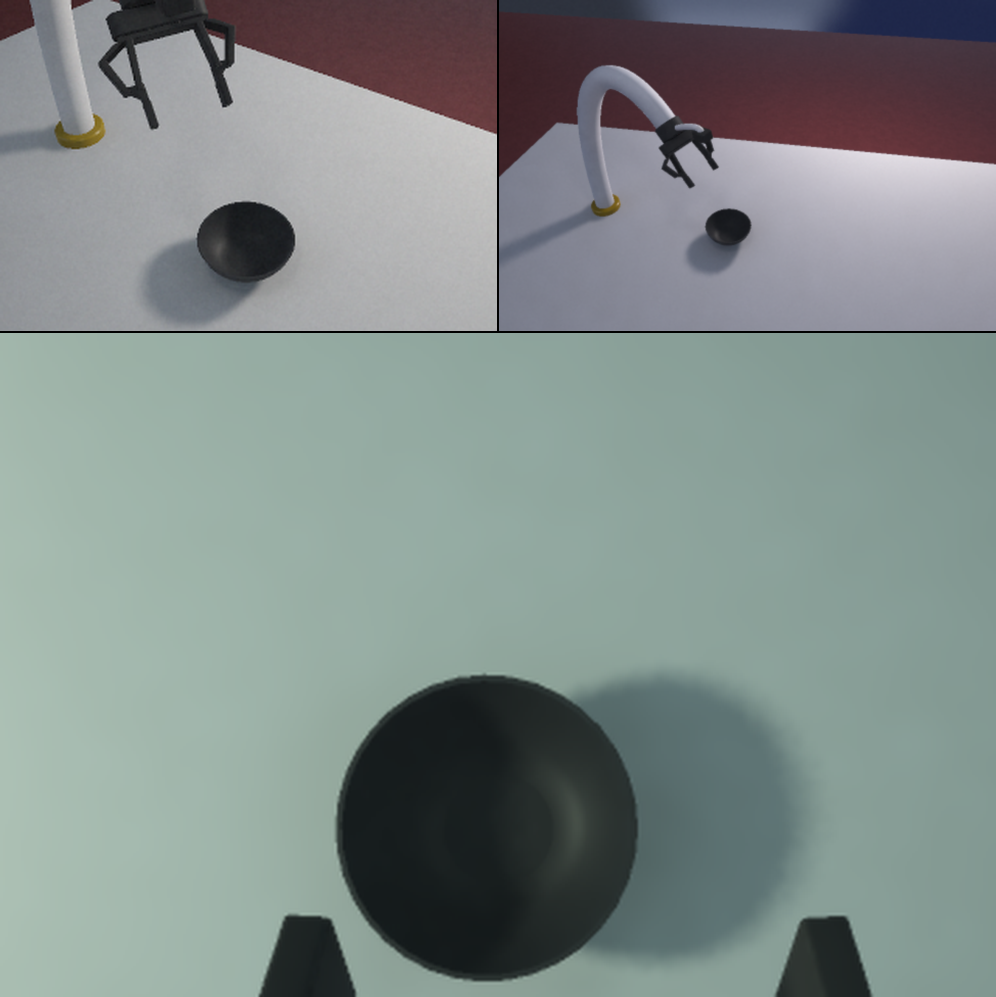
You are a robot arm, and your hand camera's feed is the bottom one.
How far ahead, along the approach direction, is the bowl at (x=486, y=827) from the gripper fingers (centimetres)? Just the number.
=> 20.2
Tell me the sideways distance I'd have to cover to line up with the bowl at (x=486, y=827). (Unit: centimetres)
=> 3.6 to the left
